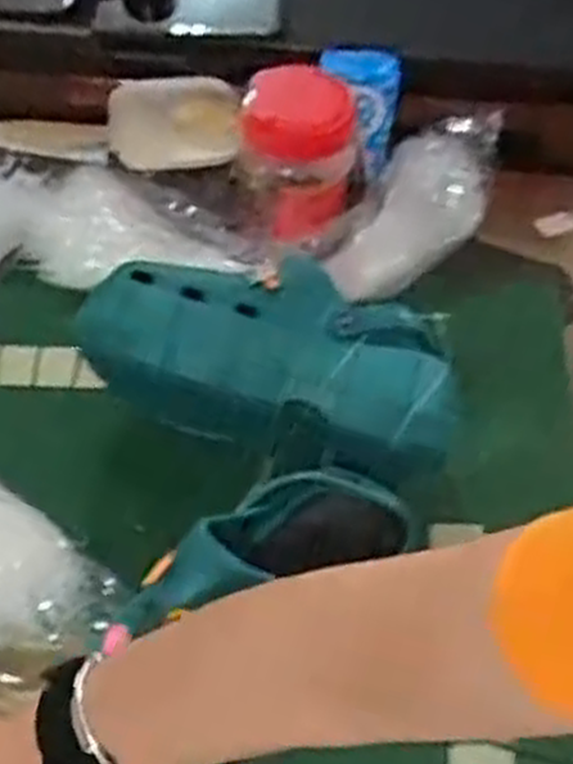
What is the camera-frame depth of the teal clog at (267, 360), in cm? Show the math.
Opposite edges: (90, 292), (454, 436)
Physical span across the view ≈ 27.9 cm
Span in the image = √((454 - 90)² + (436 - 292)²) = 391 px
Focal length ≈ 1000 px
Depth = focal length × physical span / span in the image = 1000 × 27.9 / 391 = 71.4 cm
